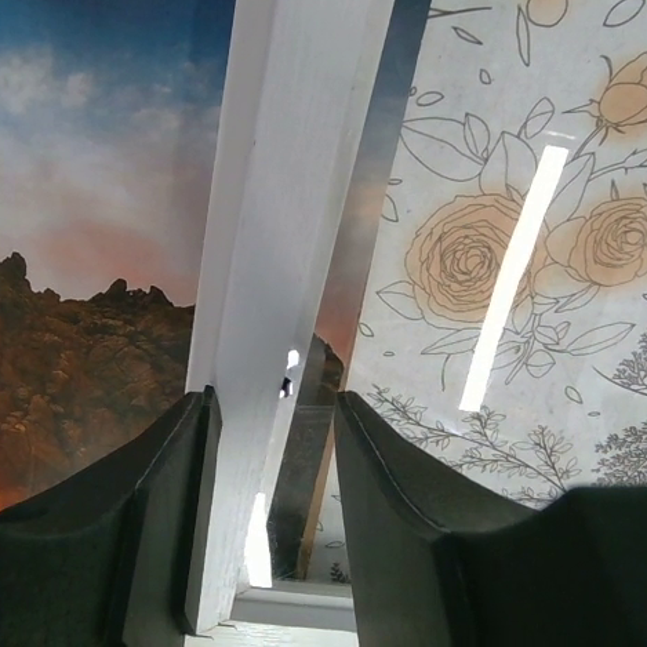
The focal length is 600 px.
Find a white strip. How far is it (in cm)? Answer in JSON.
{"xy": [518, 254], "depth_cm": 16.5}
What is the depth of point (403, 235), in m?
0.161
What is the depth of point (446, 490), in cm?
8.1
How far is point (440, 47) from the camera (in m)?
0.141
